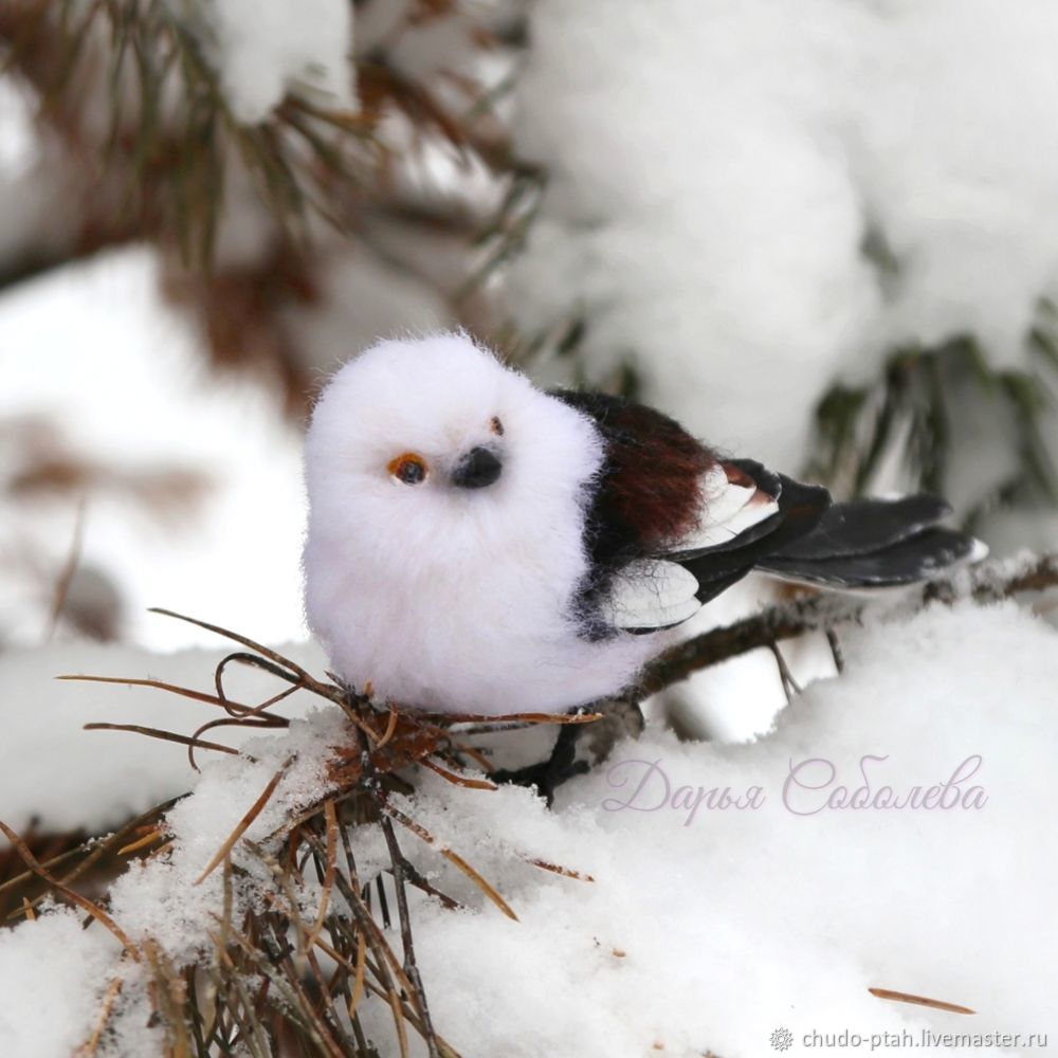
What's the overall length of the pine needle at column 244, row 822?
Answer: ~2.5 centimeters
